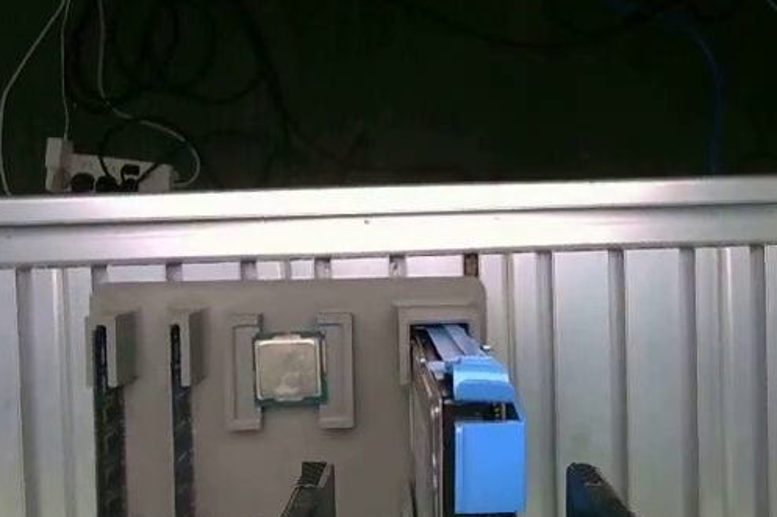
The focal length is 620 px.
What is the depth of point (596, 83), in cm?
118.0
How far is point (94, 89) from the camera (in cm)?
115.3
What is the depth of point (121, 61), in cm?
115.4
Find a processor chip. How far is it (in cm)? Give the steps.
Pixel: (286, 358)
Endpoints: (255, 369), (324, 369)
Size in pixels = 324 − 255 = 69 px
True size ≈ 3.5 cm
Depth = focal length × true size / size in pixels = 620 × 3.5 / 69 = 31.4 cm
